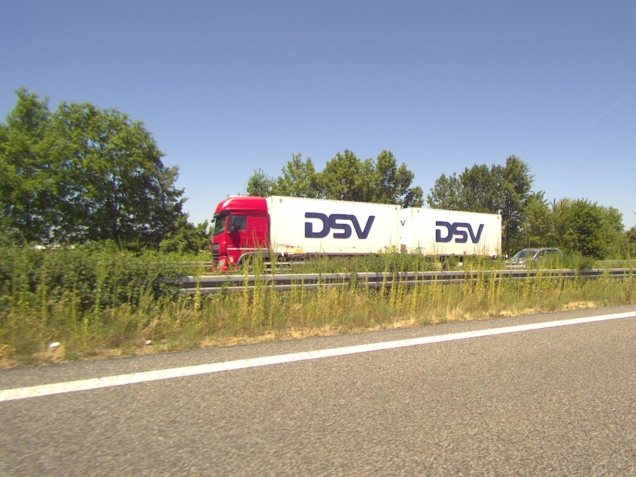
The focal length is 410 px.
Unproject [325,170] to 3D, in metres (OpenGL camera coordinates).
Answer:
(0.72, 5.86, -36.81)

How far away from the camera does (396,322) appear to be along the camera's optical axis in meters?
7.32

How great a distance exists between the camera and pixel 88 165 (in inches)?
1029

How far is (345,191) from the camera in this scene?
3610 centimetres

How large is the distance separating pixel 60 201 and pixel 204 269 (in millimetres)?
24127

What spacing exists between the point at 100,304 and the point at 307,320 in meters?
3.09

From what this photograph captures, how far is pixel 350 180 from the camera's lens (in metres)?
34.6

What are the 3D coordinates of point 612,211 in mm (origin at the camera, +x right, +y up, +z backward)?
(47507, 4132, -62224)

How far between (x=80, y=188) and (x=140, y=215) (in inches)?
178

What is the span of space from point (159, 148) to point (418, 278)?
25.3 metres

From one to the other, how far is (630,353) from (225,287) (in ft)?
20.9

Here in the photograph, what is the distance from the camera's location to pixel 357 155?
1438 inches

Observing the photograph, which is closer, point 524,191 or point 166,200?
point 166,200

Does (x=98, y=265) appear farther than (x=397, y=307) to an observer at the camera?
No

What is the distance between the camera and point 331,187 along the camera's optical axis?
35.2 m

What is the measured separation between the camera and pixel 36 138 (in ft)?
84.0

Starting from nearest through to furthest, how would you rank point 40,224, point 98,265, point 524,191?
point 98,265, point 40,224, point 524,191

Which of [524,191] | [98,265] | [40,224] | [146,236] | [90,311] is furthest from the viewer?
[524,191]

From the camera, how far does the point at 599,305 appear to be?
9.50 meters

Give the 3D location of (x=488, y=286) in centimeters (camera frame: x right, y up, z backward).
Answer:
(403, -109, -936)

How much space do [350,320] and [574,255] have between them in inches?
331

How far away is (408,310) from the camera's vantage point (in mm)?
8048

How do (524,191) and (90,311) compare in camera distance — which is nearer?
(90,311)
